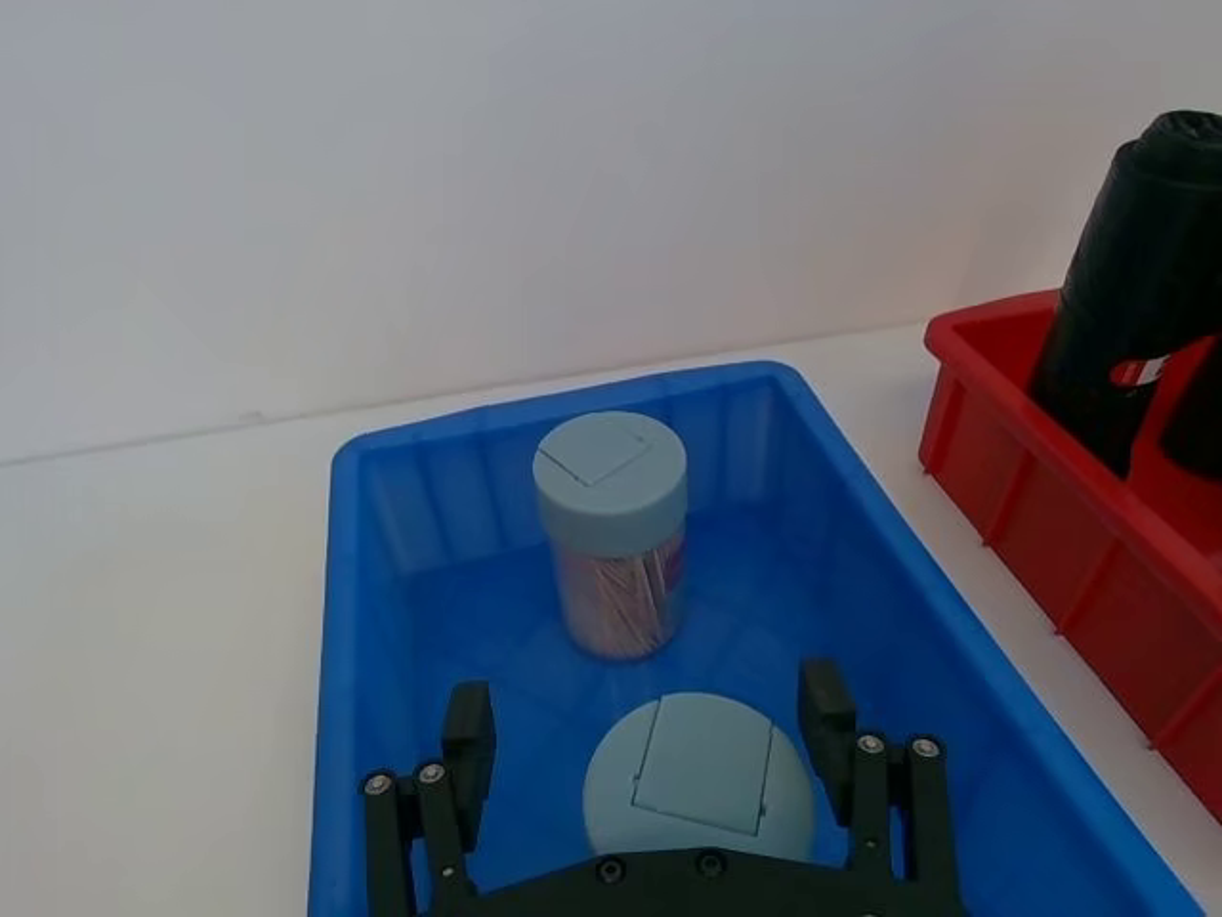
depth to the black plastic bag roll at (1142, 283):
22.8 cm
